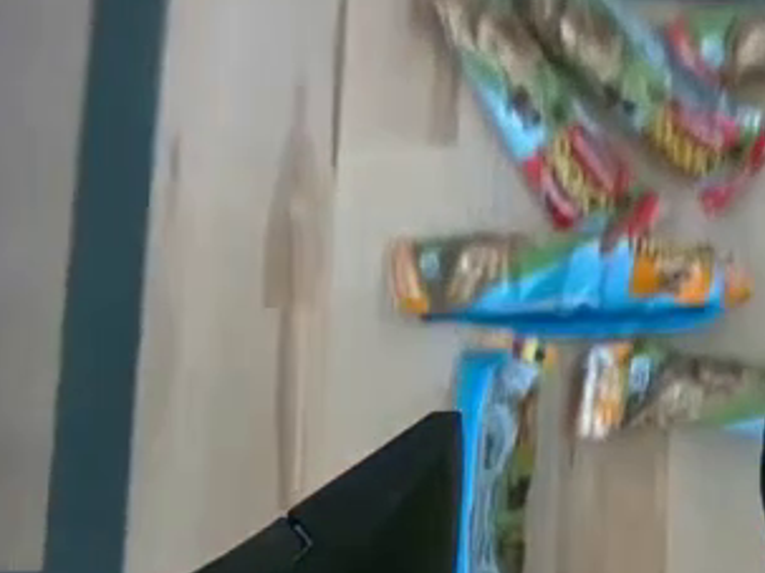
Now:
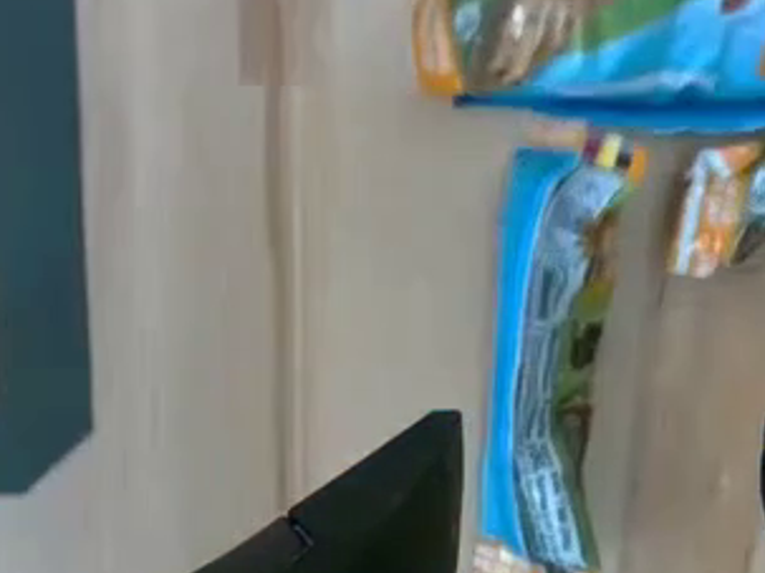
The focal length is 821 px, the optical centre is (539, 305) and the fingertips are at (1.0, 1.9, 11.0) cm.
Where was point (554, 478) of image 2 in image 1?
out of view
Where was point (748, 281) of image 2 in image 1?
[633, 443]
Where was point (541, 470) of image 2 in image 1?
out of view
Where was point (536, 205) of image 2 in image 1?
[480, 387]
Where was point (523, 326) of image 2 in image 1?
[474, 475]
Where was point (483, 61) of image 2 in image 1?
[442, 291]
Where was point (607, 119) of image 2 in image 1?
[527, 329]
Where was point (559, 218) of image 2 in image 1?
[496, 396]
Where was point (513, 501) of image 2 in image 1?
out of view
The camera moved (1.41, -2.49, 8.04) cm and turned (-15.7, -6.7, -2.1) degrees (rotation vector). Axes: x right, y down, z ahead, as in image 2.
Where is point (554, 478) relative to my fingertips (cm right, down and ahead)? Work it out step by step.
In image 1: out of view, so can't triangulate
Depth ≈ 21.2 cm
Right of the camera = (x - centre x) × depth / focal length = (554 - 539) × 21.2 / 821 = 0.4 cm
Down from the camera = (y - centre y) × depth / focal length = (478 - 305) × 21.2 / 821 = 4.5 cm
Offset = (right, down, depth) - fingertips = (0.4, 4.5, 21.2) - (1.0, 1.9, 11.0) = (-0.6, 2.6, 10.2) cm
Between the fingers? no
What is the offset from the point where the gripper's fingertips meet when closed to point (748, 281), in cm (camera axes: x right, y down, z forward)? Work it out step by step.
In image 1: (633, 443)
Lens distortion: small
Without the rotation = (633, 443) rotated by (15.7, 6.7, 2.1) degrees = (730, 222)
Disparity in y = 222 - 281 = -59 px
Pixels from centre = 222 - 305 = -83 px
Depth = (focal length × move down - pixels from centre × move ahead) / disparity = (821 × (-2.49) - (-83) × 8.04) / (-59) = (-2044.29 - (-667.32)) / (-59) = -1376.97 / (-59) = 23.3 cm
Right of the camera = (x - centre x) × depth / focal length = (748 - 539) × 23.3 / 821 = 5.9 cm
Down from the camera = (y - centre y) × depth / focal length = (281 - 305) × 23.3 / 821 = -0.7 cm
Offset = (right, down, depth) - fingertips = (5.9, -0.7, 23.3) - (1.0, 1.9, 11.0) = (4.9, -2.6, 12.3) cm
Between the fingers? no
